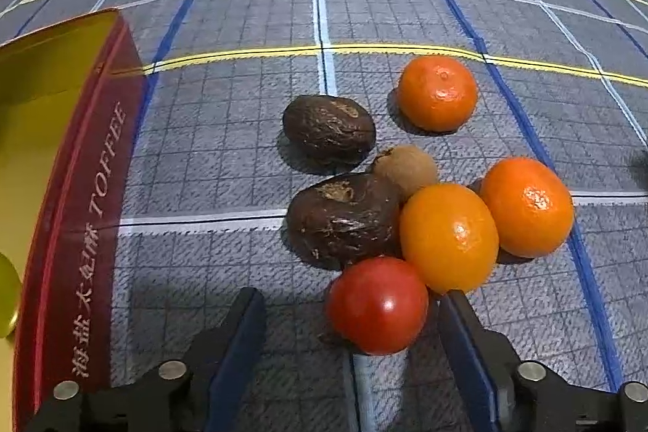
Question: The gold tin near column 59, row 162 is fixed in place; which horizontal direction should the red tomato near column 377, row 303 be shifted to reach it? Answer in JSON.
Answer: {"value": "left"}

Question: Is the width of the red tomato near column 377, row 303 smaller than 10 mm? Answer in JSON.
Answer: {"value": false}

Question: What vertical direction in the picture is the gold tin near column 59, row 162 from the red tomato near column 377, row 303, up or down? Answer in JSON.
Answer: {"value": "up"}

